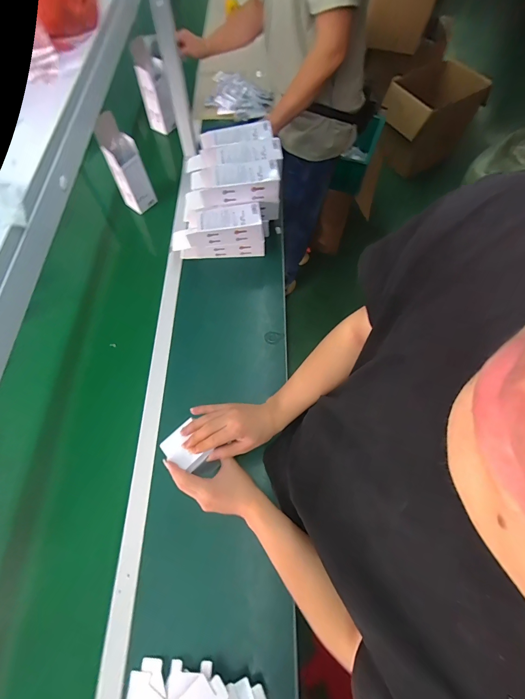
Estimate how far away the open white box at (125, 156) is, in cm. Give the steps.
Edges: (102, 112), (146, 211)
True span ≈ 30.9 cm
Apparent span = √((146 − 102)² + (211 − 112)²) = 108 px
Focal length ≈ 310 px
Distance from the camera = focal length × true span ÷ apparent span = 310 × 30.9 ÷ 108 = 88.7 cm
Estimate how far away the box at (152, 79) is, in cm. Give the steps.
Edges: (140, 35), (165, 135)
True span ≈ 33.5 cm
Apparent span = √((165 − 140)² + (135 − 35)²) = 103 px
Distance from the camera = focal length × true span ÷ apparent span = 310 × 33.5 ÷ 103 = 100.8 cm
